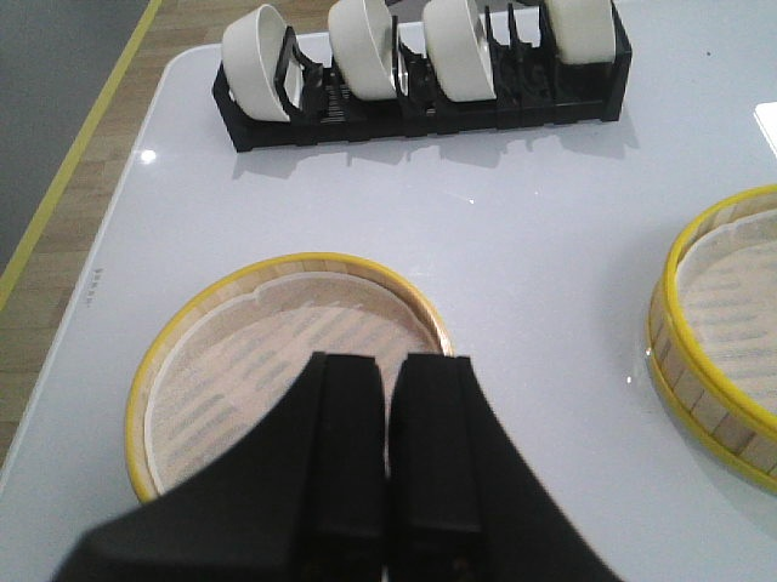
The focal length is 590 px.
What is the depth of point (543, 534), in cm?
7.1
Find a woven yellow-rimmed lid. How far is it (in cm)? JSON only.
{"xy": [231, 352], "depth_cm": 45.8}
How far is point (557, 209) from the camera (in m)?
0.542
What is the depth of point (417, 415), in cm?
9.5
